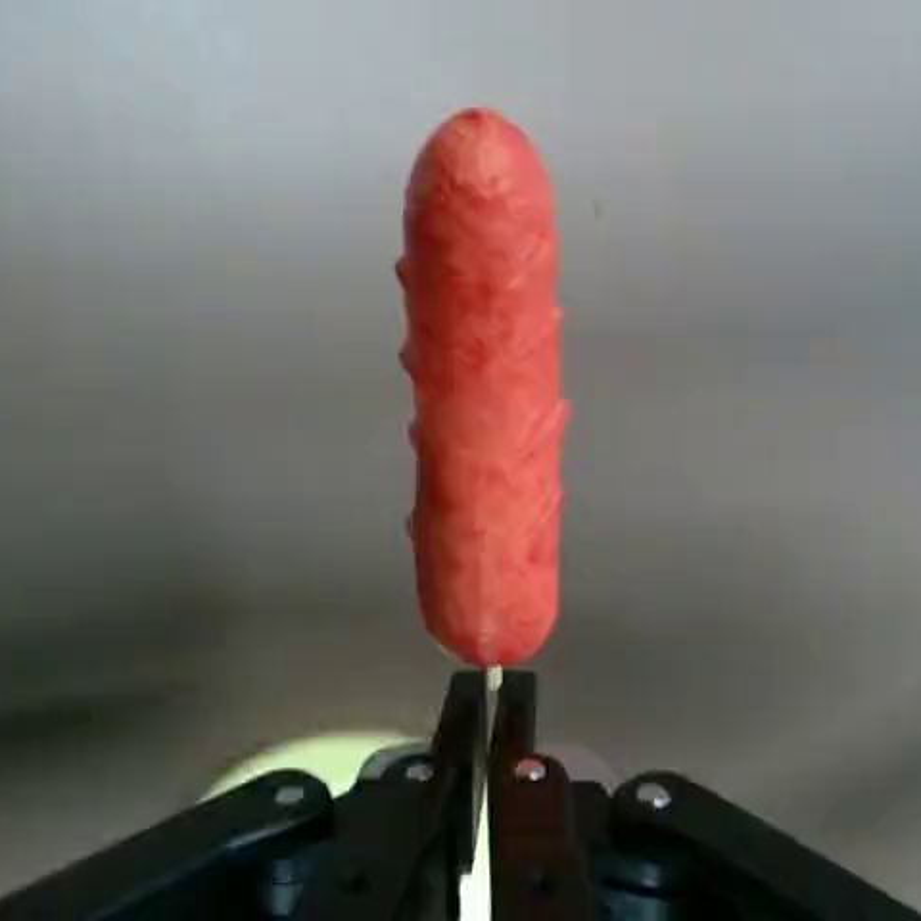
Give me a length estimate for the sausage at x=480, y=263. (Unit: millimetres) 95 millimetres end to end.
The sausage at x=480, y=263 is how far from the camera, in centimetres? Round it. The camera is 12 centimetres from the sausage at x=480, y=263.
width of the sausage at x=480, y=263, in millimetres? Around 26 millimetres across.
